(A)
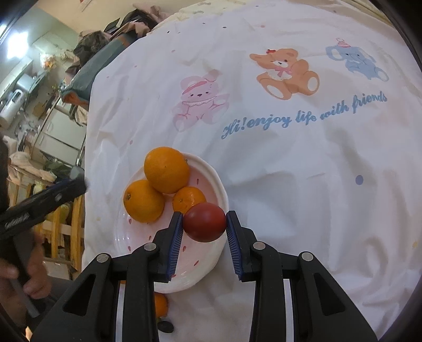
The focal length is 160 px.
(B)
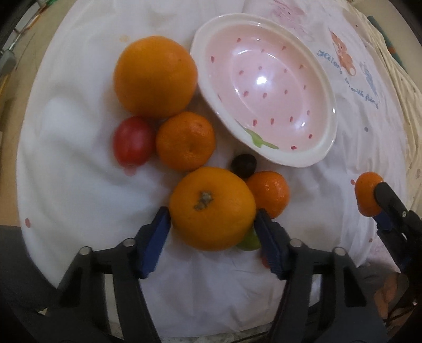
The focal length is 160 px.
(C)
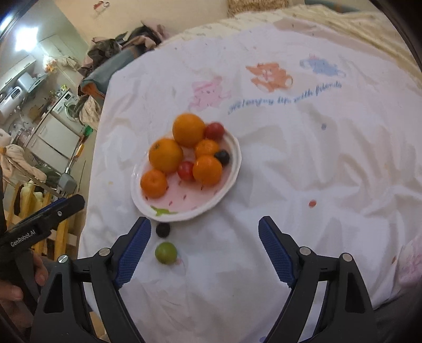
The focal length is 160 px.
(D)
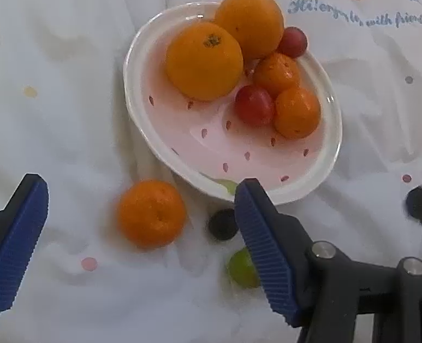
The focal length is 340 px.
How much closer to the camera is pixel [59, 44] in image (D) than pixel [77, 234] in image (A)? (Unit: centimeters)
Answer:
79.6
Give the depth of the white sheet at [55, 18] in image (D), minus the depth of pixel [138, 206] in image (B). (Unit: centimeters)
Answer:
12.1
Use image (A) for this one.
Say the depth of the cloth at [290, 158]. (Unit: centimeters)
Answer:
15.9
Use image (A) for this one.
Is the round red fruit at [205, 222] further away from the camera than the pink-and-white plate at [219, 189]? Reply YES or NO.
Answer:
NO.
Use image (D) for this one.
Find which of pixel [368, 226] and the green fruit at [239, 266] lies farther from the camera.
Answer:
pixel [368, 226]
